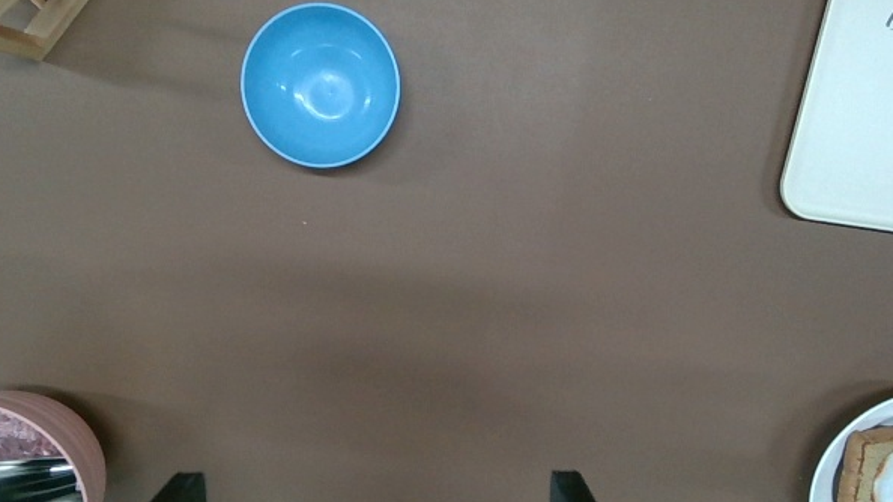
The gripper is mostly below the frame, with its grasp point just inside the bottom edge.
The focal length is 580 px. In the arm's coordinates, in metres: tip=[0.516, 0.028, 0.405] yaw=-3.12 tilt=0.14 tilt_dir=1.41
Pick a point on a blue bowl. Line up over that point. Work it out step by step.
Blue bowl: pixel (322, 86)
Going straight down, the gripper lands at: (416, 233)
Offset right in the picture ≈ -0.082 m
Offset up in the picture ≈ 0.139 m
Picture right, in the arm's axes = (cos(yaw), sin(yaw)) = (cos(-3.12), sin(-3.12)) = (-1.000, -0.022)
Picture up, in the arm's axes = (-sin(yaw), cos(yaw)) = (0.022, -1.000)
Move = offset right × picture right + offset up × picture up = -0.082 × (-1.000, -0.022) + 0.139 × (0.022, -1.000) = (0.085, -0.137) m
Target = tip + move = (0.516, 0.028) + (0.085, -0.137) = (0.601, -0.109) m
Distance to move = √(0.085² + (-0.137)²) = 0.161 m
Lined up before the move (within 0.02 m)? 0.161 ≥ 0.02, so no
